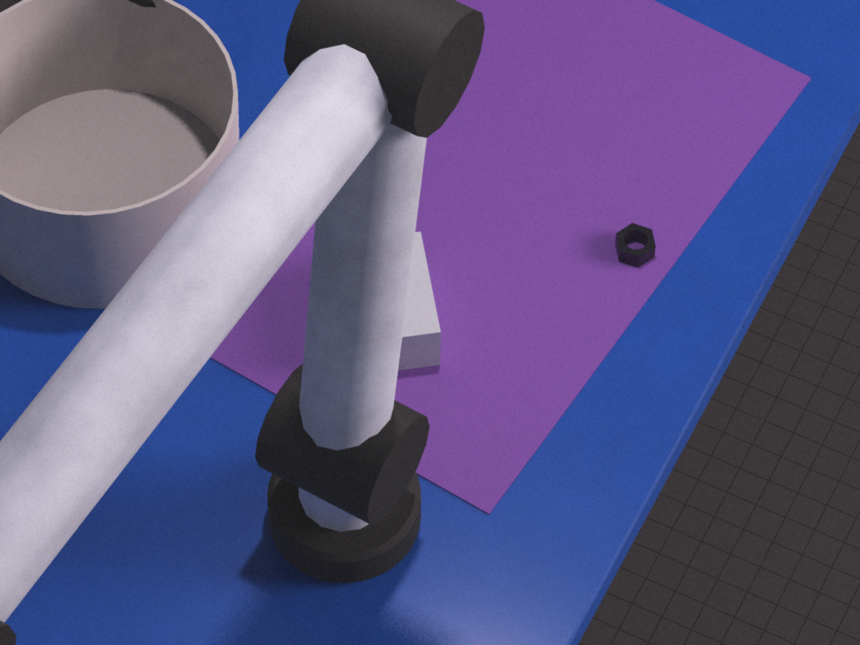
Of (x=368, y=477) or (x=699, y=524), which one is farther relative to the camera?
(x=699, y=524)

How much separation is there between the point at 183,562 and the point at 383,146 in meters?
0.420

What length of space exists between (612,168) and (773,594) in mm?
985

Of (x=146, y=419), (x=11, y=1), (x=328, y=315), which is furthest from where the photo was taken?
(x=11, y=1)

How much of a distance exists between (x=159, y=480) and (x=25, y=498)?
1.607 feet

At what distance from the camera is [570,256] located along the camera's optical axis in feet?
7.042

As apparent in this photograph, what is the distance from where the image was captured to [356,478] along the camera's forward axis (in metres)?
1.904

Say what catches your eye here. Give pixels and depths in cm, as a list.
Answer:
- nut [635,236]: 214.9 cm

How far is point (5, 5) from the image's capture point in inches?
137.38

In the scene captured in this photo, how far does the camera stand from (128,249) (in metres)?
2.063

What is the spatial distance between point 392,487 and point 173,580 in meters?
0.170

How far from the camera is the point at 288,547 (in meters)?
1.987

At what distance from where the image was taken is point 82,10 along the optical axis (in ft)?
7.048

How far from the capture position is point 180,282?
5.246ft

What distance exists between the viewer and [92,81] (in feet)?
7.257

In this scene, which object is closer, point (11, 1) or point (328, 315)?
point (328, 315)

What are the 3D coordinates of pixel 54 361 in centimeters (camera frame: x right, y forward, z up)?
(-25.9, 209.5, -2.7)

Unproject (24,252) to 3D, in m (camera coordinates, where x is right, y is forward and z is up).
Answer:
(-0.277, 2.078, 0.048)
